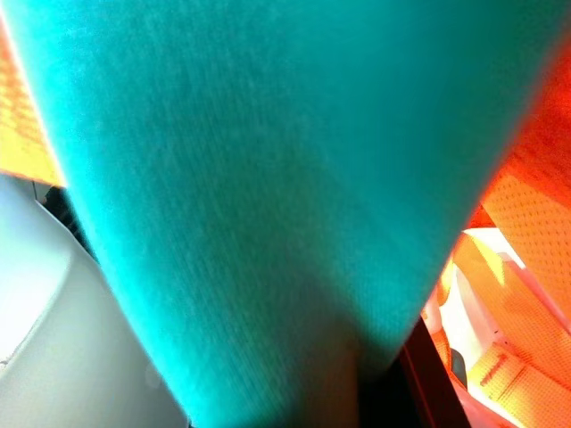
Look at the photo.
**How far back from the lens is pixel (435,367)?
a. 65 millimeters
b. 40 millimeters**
a. 65 millimeters

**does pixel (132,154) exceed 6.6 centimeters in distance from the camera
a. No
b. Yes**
a. No

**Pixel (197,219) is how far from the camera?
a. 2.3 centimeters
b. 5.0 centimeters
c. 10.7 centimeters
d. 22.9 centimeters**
b. 5.0 centimeters

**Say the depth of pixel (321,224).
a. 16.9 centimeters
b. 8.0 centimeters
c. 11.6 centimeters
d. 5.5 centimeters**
d. 5.5 centimeters

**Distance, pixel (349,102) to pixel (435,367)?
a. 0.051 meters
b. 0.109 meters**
a. 0.051 meters

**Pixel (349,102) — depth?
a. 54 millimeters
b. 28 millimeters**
a. 54 millimeters

